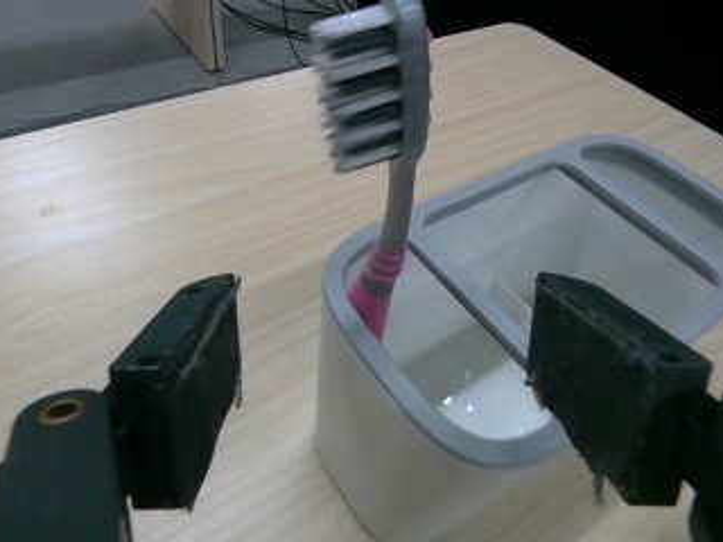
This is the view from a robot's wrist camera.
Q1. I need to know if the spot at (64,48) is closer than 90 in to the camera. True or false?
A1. true

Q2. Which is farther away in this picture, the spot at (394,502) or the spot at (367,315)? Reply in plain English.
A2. Of the two, the spot at (394,502) and the spot at (367,315), the farther is the spot at (394,502).

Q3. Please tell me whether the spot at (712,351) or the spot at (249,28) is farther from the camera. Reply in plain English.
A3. Of the pair the spot at (712,351) and the spot at (249,28), the one farther out is the spot at (249,28).

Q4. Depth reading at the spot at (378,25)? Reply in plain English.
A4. The spot at (378,25) has a depth from the camera of 3.3 in.

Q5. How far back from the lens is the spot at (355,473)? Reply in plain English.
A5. The spot at (355,473) sits 6.7 in from the camera.

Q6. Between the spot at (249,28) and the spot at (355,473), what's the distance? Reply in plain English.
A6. From the spot at (249,28) to the spot at (355,473) it is 73.7 in.

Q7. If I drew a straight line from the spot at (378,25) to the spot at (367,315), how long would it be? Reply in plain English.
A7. The distance from the spot at (378,25) to the spot at (367,315) is 2.7 in.

